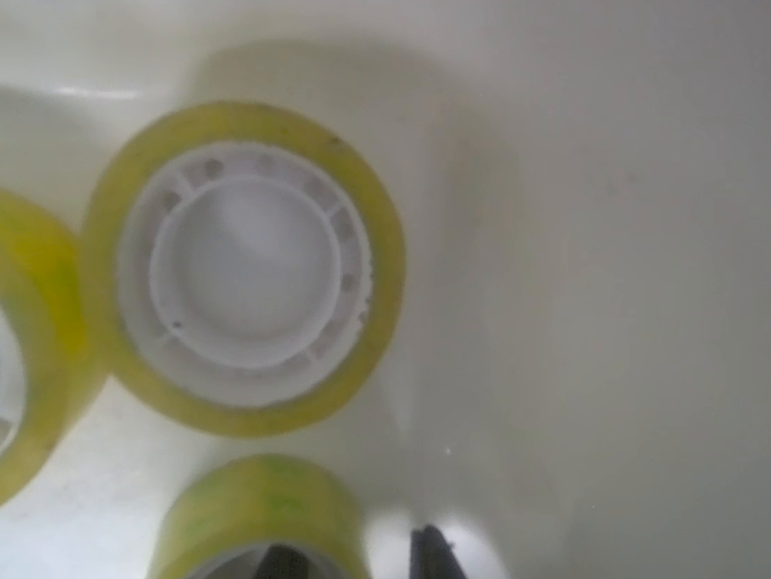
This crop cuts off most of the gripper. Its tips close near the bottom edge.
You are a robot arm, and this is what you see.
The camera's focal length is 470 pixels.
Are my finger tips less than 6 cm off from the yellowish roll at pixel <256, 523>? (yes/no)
Yes
